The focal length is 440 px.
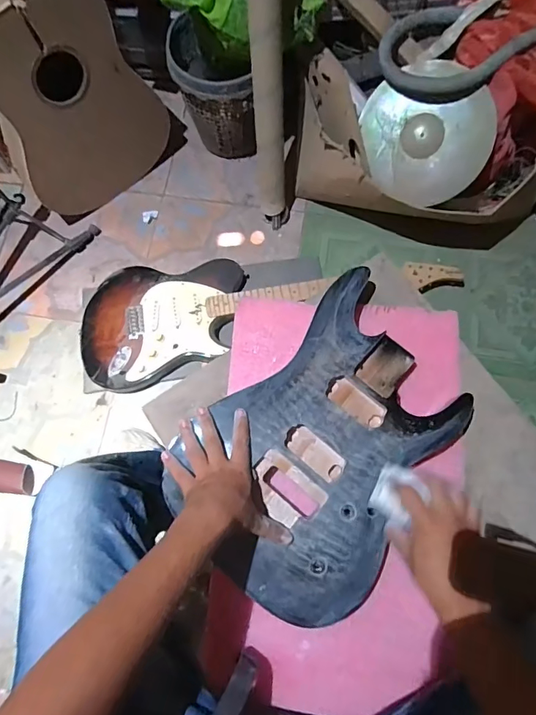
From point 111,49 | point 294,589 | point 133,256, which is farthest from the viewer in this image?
point 133,256

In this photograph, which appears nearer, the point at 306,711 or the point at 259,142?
the point at 306,711

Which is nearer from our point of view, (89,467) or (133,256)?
(89,467)

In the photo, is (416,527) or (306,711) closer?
(416,527)

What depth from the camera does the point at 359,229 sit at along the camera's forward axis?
120.6cm

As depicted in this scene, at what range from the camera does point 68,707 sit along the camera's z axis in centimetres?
29.2

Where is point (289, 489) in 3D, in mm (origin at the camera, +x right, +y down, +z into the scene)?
(30, 181, 596)

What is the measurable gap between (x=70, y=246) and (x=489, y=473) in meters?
1.081

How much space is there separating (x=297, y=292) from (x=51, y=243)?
0.690m

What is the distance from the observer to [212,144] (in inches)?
48.80

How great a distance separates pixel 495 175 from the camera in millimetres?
1016

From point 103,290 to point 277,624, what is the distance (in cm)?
84.8

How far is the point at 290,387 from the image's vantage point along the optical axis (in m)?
0.587

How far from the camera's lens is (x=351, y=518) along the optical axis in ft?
1.773

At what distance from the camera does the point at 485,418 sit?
616mm

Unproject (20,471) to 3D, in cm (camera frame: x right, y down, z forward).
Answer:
(-56.8, 26.1, 99.9)

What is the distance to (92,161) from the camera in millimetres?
1077

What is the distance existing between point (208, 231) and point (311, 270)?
29.6cm

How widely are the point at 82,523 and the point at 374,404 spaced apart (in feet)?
1.270

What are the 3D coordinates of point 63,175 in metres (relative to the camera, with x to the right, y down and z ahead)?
(-0.496, -0.440, 1.055)

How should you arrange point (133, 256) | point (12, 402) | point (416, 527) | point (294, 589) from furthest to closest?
point (133, 256), point (12, 402), point (294, 589), point (416, 527)

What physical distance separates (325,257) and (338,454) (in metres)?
0.693

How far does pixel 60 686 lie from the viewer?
295mm
